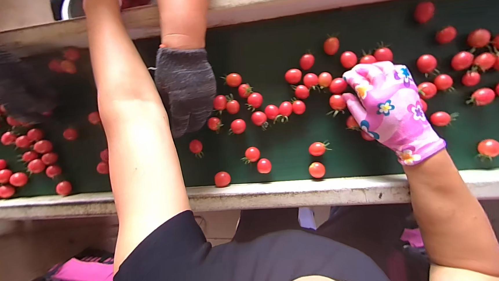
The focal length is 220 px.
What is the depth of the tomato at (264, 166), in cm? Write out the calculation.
Endpoints: (264, 158), (264, 174)
True span ≈ 3.1 cm
Span in the image = 174 - 158 = 16 px
Distance = focal length * true span / span in the image = 220 * 3.1 / 16 = 42.6 cm
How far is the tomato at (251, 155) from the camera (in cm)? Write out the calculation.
Endpoints: (256, 147), (246, 164)
True span ≈ 3.7 cm
Span in the image = sqrt((256 - 246)^2 + (164 - 147)^2) = 20 px
Distance = focal length * true span / span in the image = 220 * 3.7 / 20 = 40.7 cm
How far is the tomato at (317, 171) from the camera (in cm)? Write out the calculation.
Endpoints: (308, 170), (325, 170)
True span ≈ 3.2 cm
Span in the image = 325 - 308 = 17 px
Distance = focal length * true span / span in the image = 220 * 3.2 / 17 = 41.4 cm
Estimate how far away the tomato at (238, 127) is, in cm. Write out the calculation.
Endpoints: (230, 126), (246, 126)
True span ≈ 3.0 cm
Span in the image = 246 - 230 = 16 px
Distance = focal length * true span / span in the image = 220 * 3.0 / 16 = 41.2 cm
